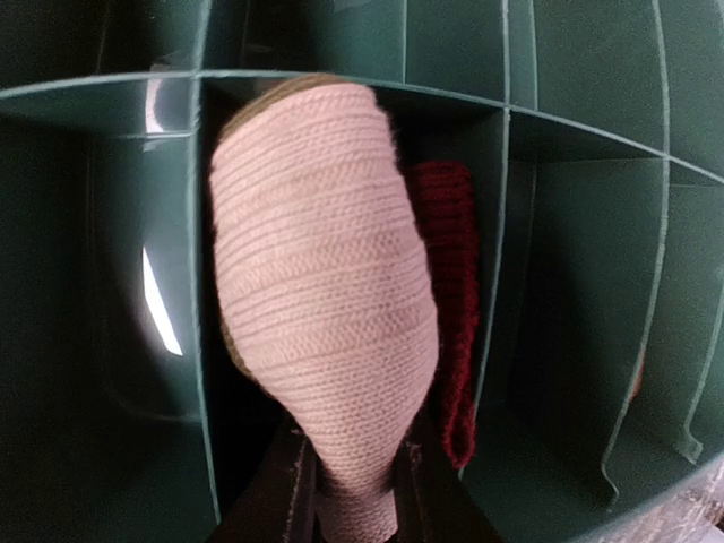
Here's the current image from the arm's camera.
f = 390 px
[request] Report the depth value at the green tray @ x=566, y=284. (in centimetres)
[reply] 12.6 centimetres
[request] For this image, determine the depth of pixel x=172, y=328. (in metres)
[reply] 0.129 metres
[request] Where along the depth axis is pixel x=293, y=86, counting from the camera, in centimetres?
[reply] 6.2 centimetres
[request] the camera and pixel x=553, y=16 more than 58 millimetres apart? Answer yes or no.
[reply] Yes
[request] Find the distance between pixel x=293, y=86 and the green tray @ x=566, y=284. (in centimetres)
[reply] 11.5 centimetres
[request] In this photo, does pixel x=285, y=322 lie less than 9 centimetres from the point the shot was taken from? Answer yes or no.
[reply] Yes
